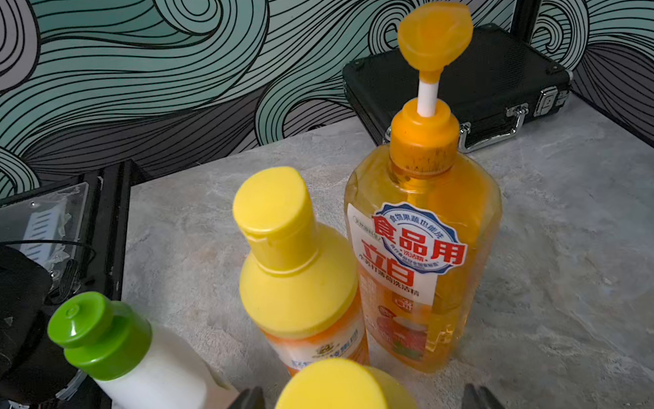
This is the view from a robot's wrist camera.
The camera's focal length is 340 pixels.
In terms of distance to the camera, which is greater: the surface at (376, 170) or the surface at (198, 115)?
surface at (198, 115)
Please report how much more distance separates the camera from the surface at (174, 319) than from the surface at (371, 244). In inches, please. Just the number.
6.6
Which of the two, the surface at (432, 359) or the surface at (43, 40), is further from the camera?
surface at (43, 40)
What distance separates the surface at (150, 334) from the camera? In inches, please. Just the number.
6.9
